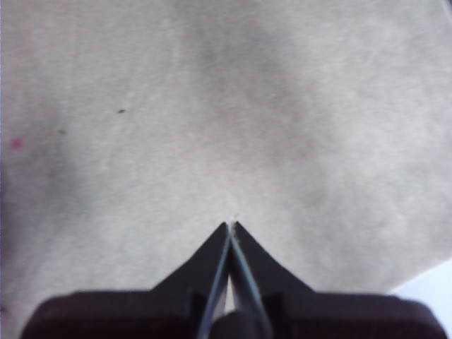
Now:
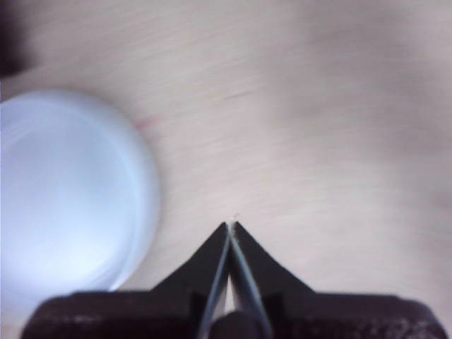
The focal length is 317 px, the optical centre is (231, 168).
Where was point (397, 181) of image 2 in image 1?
[271, 185]
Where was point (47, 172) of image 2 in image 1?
out of view
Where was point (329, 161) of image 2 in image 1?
[211, 172]
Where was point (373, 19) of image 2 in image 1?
[238, 40]
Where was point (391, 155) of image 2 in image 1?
[264, 162]
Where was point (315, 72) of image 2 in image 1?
[191, 88]
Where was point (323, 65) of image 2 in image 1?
[197, 81]
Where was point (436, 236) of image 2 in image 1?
[307, 230]
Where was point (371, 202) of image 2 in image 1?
[252, 206]
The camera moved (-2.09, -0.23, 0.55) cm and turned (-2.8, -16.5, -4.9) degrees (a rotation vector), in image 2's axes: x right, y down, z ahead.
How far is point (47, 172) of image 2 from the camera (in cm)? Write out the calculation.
In image 1: out of view, so can't triangulate
Depth ≈ 30.7 cm
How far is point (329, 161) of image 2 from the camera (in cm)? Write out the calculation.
In image 1: (211, 172)
Lens distortion: small
With the camera's turn undone = (211, 172) rotated by (2.8, 16.5, 4.9) degrees = (304, 159)
Shift in x = 304 − 329 = -25 px
Pixels from centre = 304 − 231 = 73 px
Depth = (focal length × move right − pixels from centre × move ahead) ÷ shift = (317 × (-2.09) − 73 × 0.55) ÷ (-25) = (-662.53 − 40.15) ÷ (-25) = -702.68 ÷ (-25) = 28.1 cm
